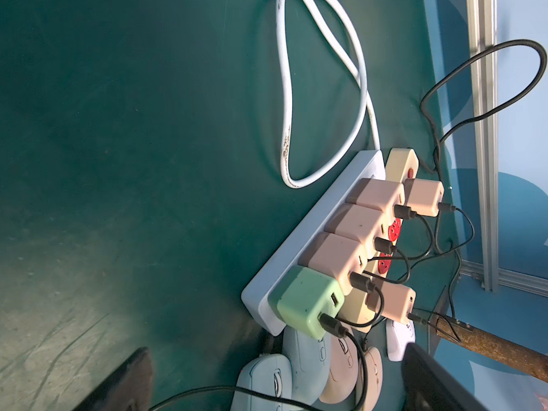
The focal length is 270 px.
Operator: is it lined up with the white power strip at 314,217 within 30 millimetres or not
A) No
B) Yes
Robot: A
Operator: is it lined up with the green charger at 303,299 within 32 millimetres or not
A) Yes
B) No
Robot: B
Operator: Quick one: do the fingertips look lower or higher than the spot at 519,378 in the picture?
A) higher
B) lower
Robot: A
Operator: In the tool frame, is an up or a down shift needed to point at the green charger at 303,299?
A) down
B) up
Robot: A
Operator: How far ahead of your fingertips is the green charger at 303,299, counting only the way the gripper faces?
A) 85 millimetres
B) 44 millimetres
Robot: A
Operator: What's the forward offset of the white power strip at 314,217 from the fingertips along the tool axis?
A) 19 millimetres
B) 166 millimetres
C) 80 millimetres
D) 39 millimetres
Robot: B
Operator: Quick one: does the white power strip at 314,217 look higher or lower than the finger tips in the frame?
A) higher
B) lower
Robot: A
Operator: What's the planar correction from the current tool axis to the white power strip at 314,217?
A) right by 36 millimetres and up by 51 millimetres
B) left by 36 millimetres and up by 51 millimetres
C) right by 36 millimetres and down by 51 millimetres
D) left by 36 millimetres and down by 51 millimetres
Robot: C
